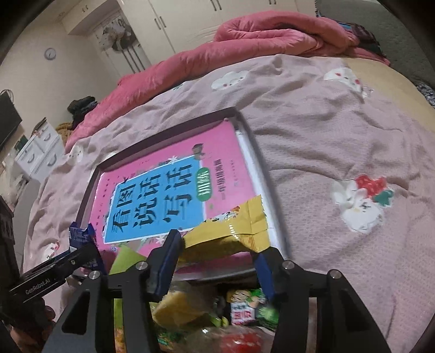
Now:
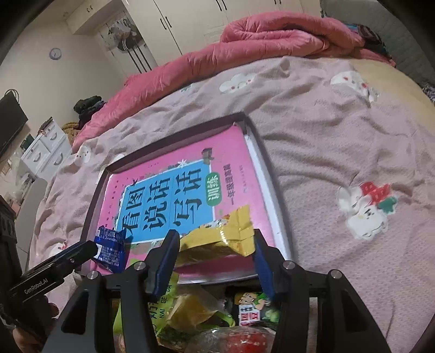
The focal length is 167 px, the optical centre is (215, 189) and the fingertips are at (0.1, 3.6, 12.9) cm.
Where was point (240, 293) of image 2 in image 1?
[232, 290]
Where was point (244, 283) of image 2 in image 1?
[236, 280]
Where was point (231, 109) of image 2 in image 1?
[222, 105]
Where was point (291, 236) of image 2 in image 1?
[284, 230]
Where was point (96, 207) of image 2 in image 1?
[87, 205]
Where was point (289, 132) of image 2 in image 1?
[281, 126]
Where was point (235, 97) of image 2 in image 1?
[226, 94]
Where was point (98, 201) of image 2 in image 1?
[89, 200]
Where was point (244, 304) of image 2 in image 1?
[237, 301]
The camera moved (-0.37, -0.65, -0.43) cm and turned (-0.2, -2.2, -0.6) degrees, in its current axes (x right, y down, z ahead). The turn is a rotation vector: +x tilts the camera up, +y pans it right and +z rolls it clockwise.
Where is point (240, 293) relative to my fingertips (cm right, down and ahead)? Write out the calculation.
In image 1: (232, 290)
Lens distortion: too large to triangulate
Estimated depth ≈ 12.5 cm
Right of the camera ≈ 2.2 cm
Down from the camera ≈ 9.1 cm
Offset = (right, down, depth) − fingertips = (2.2, 9.1, 12.5) − (0.1, 3.6, 12.9) = (2.1, 5.5, -0.4) cm
Between the fingers? no
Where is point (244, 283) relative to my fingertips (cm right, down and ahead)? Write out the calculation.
In image 1: (236, 280)
Lens distortion: too large to triangulate
Estimated depth ≈ 13.1 cm
Right of the camera ≈ 2.6 cm
Down from the camera ≈ 8.4 cm
Offset = (right, down, depth) − fingertips = (2.6, 8.4, 13.1) − (0.1, 3.6, 12.9) = (2.5, 4.8, 0.2) cm
Between the fingers? no
